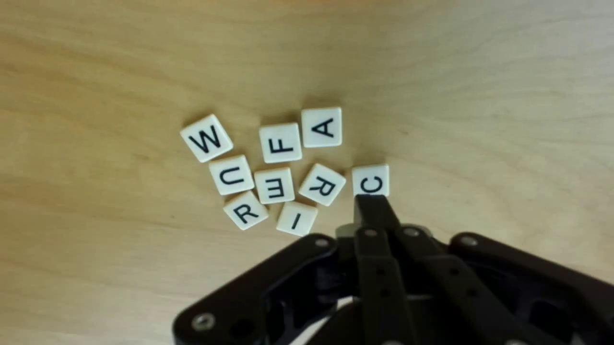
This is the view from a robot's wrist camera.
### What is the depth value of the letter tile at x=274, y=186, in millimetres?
179 mm

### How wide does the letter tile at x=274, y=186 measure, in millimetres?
19 mm

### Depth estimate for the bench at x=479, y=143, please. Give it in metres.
0.177 m

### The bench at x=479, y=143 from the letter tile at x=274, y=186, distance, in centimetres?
10.6 cm

